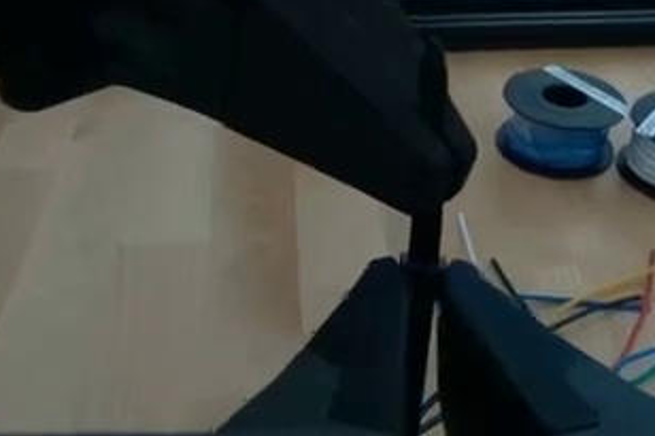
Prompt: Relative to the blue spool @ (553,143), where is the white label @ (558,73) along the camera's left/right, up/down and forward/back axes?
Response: right by 10 mm / up by 42 mm / forward by 27 mm

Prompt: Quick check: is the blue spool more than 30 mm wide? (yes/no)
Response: yes

